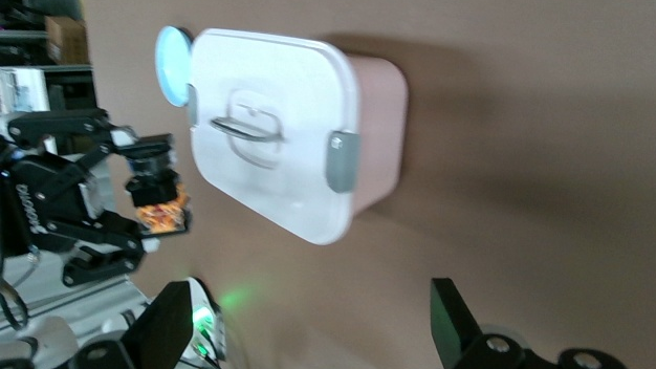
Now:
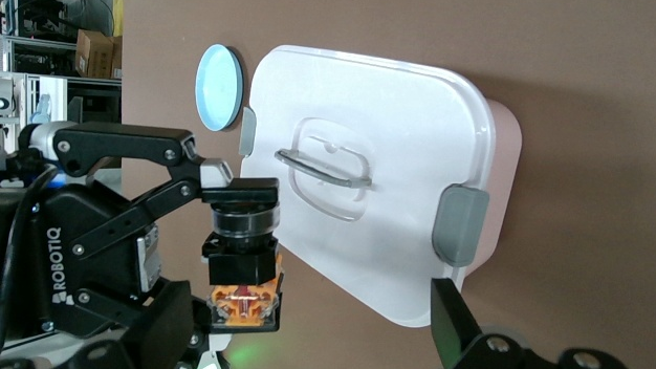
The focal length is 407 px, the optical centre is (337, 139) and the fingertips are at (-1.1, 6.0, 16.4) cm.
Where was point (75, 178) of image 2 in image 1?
[28, 151]
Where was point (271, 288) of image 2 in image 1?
[175, 204]
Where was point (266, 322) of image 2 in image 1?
[179, 227]
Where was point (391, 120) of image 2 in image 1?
[289, 85]
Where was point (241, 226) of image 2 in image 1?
[148, 168]
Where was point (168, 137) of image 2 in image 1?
[85, 116]
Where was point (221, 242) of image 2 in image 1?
[140, 181]
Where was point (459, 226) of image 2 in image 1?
[338, 163]
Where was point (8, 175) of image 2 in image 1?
out of view
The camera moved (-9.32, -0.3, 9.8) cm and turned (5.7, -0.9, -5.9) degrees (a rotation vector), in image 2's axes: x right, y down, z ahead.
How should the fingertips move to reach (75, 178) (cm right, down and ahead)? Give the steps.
Match in image 1: (28, 151)
Lens distortion: small, but the shift is too small to rely on once the turn is undone
Depth by eye ≈ 20.4 cm
Right of the camera ≈ -13.3 cm
Down from the camera ≈ 2.0 cm
Offset = (right, down, depth) - fingertips = (-13.3, 2.0, 20.4) - (-1.1, 6.0, 16.4) = (-12.2, -4.0, 4.0) cm
Between the fingers? no
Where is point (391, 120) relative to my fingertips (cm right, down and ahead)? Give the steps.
Match in image 1: (289, 85)
Lens distortion: small
Without the rotation = (289, 85) rotated by (-5.7, 0.9, 5.9) degrees = (300, 122)
Parallax in x = 300 - 391 = -91 px
Pixels from centre = 300 - 337 = -37 px
Depth = (focal length × move right - pixels from centre × move ahead) / parallax = (407 × (-9.32) - (-37) × 9.8) / (-91) = (-3793.24 - (-362.6)) / (-91) = -3430.64 / (-91) = 37.7 cm
Right of the camera = (x - centre x) × depth / focal length = (391 - 337) × 37.7 / 407 = 5.0 cm
Down from the camera = (y - centre y) × depth / focal length = (120 - 139) × 37.7 / 407 = -1.8 cm
Offset = (right, down, depth) - fingertips = (5.0, -1.8, 37.7) - (-1.1, 6.0, 16.4) = (6.1, -7.8, 21.3) cm
Between the fingers? no
